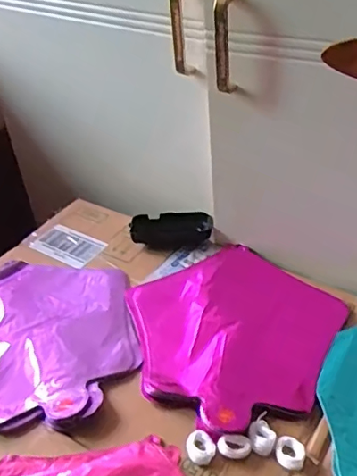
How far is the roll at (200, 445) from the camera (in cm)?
49.8
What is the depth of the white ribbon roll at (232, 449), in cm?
48.7
